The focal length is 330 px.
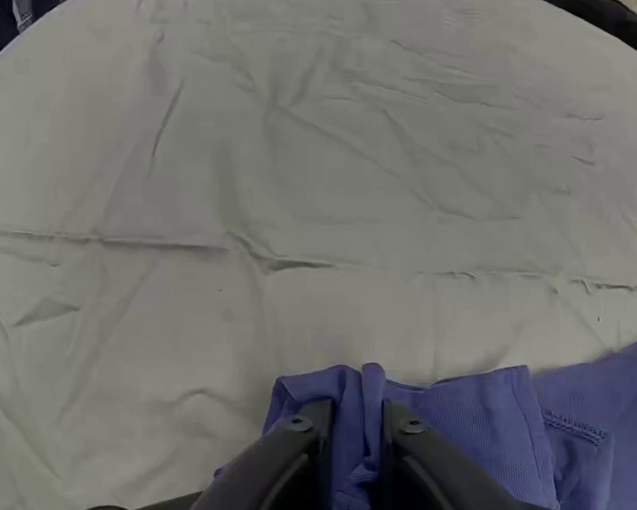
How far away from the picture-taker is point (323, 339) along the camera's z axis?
0.430 feet

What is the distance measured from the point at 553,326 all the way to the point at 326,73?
225 millimetres

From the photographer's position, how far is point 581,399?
0.105 m

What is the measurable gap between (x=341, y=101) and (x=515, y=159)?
4.89 inches

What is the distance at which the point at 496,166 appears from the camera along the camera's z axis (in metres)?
0.181

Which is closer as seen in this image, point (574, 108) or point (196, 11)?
point (574, 108)

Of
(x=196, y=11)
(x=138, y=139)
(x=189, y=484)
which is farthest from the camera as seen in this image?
(x=196, y=11)

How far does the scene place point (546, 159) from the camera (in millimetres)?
189

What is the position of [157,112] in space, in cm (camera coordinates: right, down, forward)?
(-11.5, -9.8, 20.1)

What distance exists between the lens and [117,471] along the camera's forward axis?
102 mm

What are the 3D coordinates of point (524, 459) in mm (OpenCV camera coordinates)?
(74, 76, 89)

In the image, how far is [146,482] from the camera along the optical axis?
0.101 metres

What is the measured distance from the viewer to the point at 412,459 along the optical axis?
0.069 metres

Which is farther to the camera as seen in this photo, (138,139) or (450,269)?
(138,139)

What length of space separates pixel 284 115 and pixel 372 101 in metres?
0.061

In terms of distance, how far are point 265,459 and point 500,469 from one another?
0.083 metres

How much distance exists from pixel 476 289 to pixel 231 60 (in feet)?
0.803

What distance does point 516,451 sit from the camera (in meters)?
0.091

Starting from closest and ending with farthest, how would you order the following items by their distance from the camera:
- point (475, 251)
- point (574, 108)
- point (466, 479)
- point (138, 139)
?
point (466, 479), point (475, 251), point (138, 139), point (574, 108)

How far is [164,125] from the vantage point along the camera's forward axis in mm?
194

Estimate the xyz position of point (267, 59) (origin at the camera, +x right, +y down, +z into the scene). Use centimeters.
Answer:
(-4.5, -15.6, 23.3)

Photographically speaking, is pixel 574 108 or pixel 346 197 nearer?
pixel 346 197

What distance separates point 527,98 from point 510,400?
258mm
